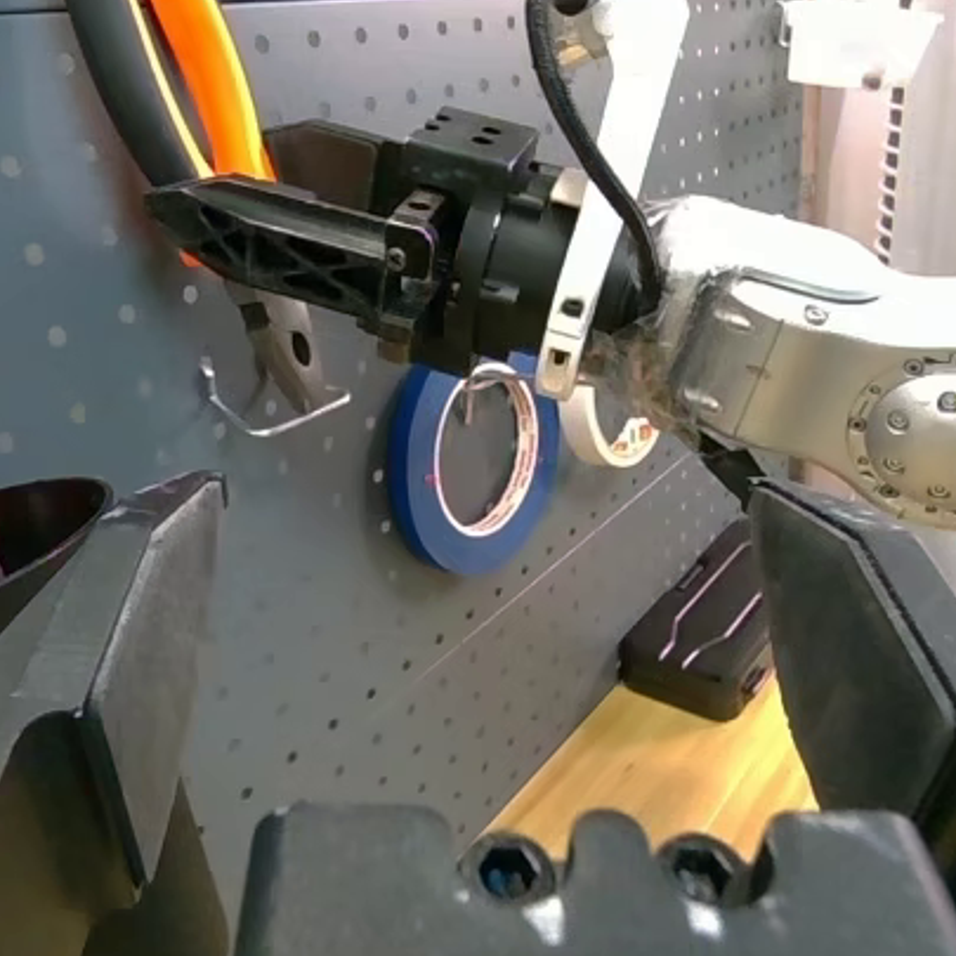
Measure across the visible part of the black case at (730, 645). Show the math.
True size ≈ 8.5 cm
Opposite edges: (673, 591), (766, 679)
Size in the image = √((766 − 673)² + (679 − 591)²) = 128 px
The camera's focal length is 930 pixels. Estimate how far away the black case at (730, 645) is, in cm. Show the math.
Distance from the camera = focal length × true size ÷ size in the image = 930 × 8.5 ÷ 128 = 61.8 cm
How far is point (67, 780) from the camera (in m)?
0.09
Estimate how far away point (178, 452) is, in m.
0.31
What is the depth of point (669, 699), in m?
0.58
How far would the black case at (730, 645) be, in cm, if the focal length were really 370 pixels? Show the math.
Distance from the camera = focal length × true size ÷ size in the image = 370 × 8.5 ÷ 128 = 24.6 cm
